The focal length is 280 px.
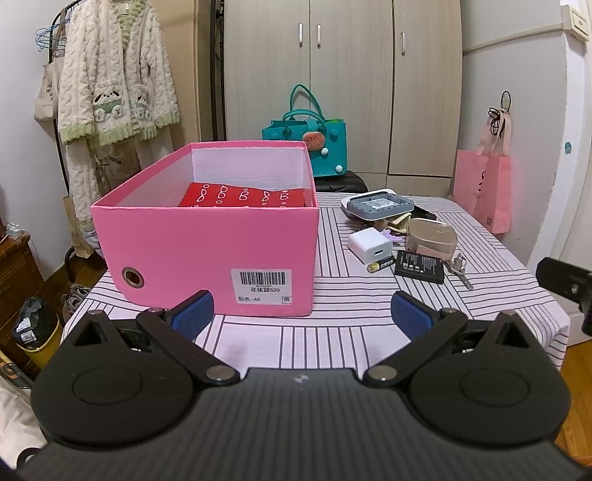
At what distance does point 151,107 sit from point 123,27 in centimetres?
40.4

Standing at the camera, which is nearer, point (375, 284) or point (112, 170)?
point (375, 284)

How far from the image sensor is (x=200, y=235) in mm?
205

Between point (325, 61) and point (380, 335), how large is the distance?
1085 millimetres

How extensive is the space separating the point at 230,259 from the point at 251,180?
0.910 ft

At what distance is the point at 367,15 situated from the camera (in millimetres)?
878

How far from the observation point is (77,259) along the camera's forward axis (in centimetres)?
130.8

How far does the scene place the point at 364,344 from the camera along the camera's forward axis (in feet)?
0.738

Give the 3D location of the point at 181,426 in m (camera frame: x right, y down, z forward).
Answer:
(-0.023, 0.039, 0.041)

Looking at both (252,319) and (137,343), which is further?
(252,319)

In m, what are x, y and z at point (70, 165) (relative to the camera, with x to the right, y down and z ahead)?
(-0.833, -0.229, 0.730)

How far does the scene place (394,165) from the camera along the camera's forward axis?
118.8 centimetres

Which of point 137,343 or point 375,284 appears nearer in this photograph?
point 137,343

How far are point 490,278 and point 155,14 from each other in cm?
146.1

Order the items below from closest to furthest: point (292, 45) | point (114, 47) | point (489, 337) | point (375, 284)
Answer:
point (489, 337) → point (375, 284) → point (114, 47) → point (292, 45)

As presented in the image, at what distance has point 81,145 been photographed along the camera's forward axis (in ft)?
2.367

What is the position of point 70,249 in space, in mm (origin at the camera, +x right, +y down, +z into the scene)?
(-1360, 124, 1217)

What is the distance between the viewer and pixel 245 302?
24.1 centimetres

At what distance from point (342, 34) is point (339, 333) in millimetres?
1139

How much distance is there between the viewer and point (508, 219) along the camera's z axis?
29.36 inches

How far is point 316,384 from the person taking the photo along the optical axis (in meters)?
0.057

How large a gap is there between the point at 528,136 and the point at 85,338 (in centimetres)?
104.4

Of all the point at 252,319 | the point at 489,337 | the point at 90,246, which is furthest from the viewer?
the point at 90,246
